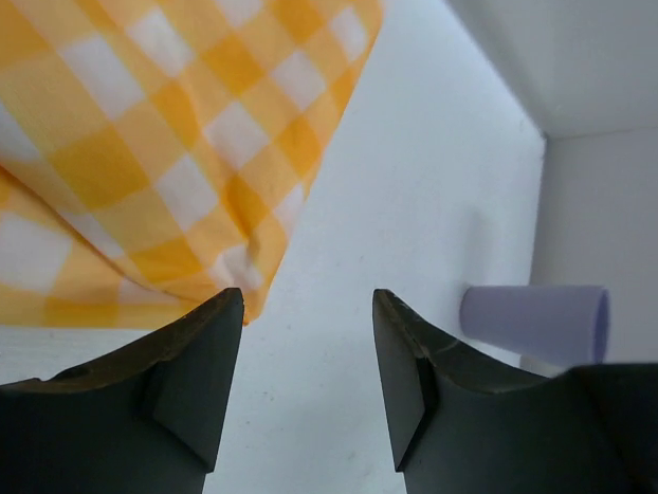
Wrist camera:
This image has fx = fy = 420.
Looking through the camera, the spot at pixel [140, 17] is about 0.176 m away.
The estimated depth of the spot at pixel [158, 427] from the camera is 0.073 m.
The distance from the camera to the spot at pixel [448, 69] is 0.409 m.
